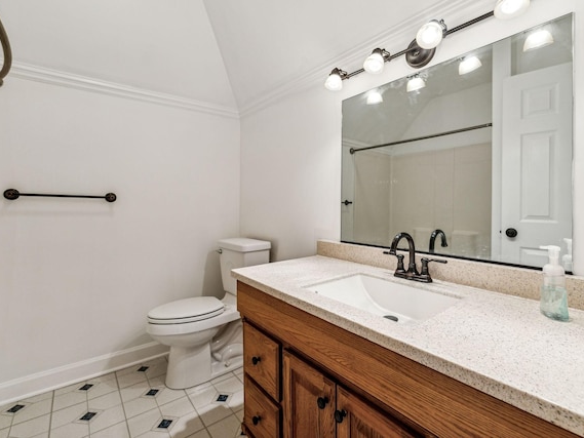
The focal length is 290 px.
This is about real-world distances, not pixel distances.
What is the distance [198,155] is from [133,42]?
0.81m

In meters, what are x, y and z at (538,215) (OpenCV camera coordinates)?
(0.83, -0.01, 0.93)

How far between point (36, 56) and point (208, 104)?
102cm

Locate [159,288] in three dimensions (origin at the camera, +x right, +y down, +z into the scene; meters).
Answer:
(-0.99, 0.52, 2.22)

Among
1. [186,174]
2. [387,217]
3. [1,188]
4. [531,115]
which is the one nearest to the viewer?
[531,115]

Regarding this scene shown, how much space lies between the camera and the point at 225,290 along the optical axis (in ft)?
7.50

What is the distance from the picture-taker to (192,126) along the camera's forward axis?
233cm

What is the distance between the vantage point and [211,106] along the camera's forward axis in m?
2.38

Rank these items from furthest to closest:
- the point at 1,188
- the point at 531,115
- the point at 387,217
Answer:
the point at 1,188, the point at 387,217, the point at 531,115

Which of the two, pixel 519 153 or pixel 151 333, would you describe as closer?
pixel 519 153

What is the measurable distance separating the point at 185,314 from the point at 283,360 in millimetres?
918

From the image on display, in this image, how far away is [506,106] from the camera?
101 cm

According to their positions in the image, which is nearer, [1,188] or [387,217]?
[387,217]

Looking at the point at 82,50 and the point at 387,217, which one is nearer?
the point at 387,217

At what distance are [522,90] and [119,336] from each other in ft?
8.57

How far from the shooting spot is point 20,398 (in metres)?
1.75

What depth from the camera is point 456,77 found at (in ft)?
3.77

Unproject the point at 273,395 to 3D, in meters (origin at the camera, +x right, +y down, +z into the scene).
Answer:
(-0.07, 0.67, 1.10)

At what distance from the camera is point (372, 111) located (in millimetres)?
1493

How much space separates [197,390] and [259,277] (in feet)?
3.55

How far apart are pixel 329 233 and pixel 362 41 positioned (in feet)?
3.33

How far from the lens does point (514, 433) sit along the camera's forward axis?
18.7 inches

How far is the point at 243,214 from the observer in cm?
253
